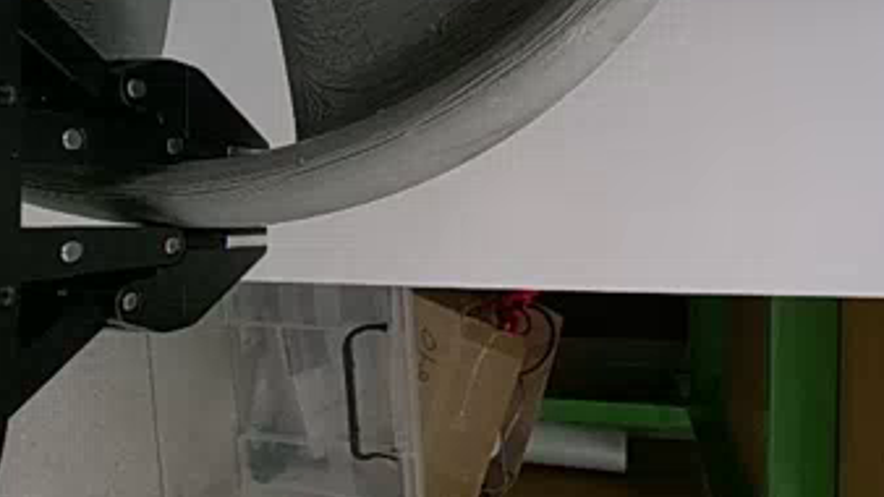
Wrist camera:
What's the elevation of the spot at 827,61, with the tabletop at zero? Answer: 0.0 cm
